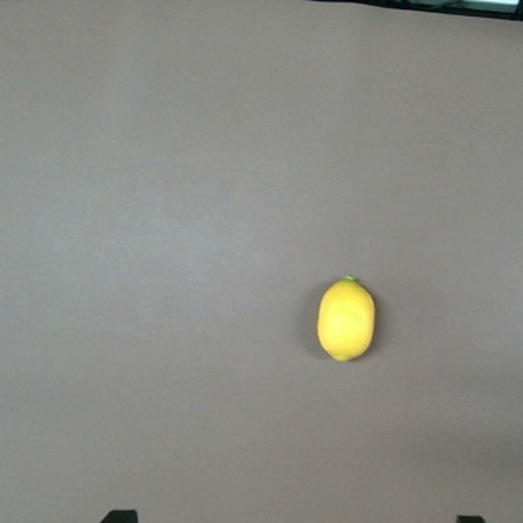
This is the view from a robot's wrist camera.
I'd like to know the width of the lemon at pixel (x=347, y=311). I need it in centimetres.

5.9 cm

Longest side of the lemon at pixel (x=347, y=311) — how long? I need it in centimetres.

9.0 cm

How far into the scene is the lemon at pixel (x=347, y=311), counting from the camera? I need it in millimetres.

569 mm

